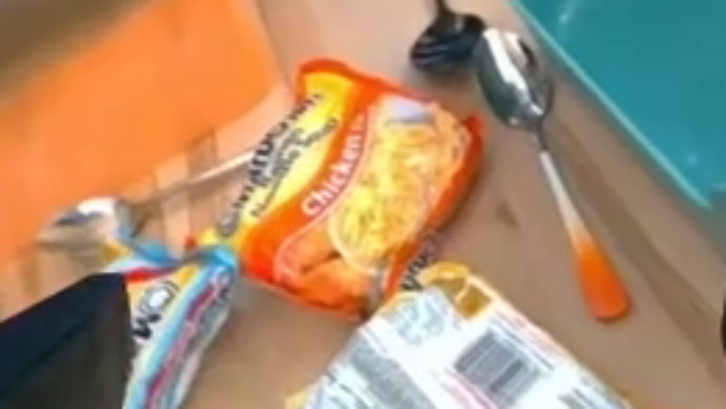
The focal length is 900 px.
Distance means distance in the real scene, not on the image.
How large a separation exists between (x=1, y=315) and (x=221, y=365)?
17.3 centimetres

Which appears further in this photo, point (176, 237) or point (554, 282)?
point (176, 237)

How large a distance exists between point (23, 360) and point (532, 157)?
378 mm

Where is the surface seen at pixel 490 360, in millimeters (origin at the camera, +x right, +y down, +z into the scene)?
(48, 58, 346)

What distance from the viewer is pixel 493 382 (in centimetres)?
34.0

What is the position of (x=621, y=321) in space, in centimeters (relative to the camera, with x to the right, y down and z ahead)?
(10.6, 4.7, 37.3)

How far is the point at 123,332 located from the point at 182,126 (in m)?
0.47

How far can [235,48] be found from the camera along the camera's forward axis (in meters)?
0.59

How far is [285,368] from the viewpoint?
433mm

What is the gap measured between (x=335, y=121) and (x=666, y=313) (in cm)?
17.9

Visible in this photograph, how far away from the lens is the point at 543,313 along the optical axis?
39.1cm

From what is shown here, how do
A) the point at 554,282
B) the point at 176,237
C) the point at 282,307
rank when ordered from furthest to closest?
1. the point at 176,237
2. the point at 282,307
3. the point at 554,282

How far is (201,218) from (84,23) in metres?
0.23

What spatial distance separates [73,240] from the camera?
0.52m

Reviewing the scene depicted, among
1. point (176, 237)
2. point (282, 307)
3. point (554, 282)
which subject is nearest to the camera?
point (554, 282)

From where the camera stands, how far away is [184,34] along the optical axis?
630 mm

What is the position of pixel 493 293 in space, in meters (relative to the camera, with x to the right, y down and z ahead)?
(0.053, 0.036, 0.371)

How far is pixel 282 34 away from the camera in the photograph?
585 millimetres

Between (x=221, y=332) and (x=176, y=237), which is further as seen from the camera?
(x=176, y=237)

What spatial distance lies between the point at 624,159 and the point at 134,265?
0.797ft

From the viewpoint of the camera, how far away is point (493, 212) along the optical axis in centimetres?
43.2

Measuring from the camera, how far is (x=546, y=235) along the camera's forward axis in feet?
1.35
